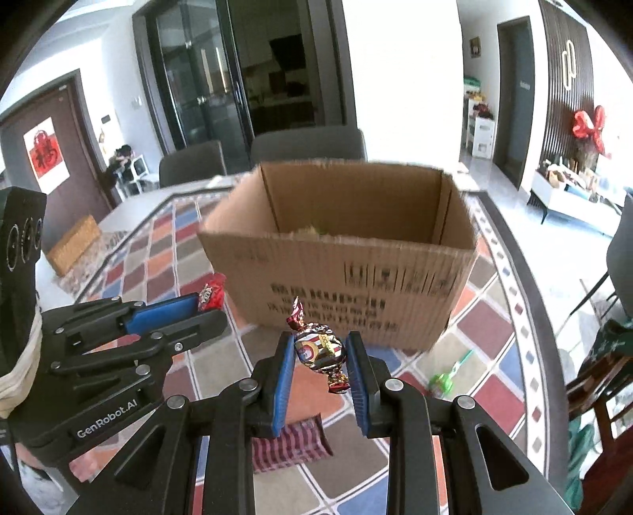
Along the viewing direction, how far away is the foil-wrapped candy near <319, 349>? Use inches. I'd say 4.1 inches.
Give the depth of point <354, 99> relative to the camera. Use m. The camera is 1.058 metres from point <354, 99>.
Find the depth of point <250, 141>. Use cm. Roughly 147.3 centimetres from the viewpoint.
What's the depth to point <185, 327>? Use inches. 4.4 inches from the camera.
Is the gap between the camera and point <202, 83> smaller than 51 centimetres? no
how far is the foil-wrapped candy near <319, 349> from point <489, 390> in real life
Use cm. About 22.5 centimetres, straight-line.
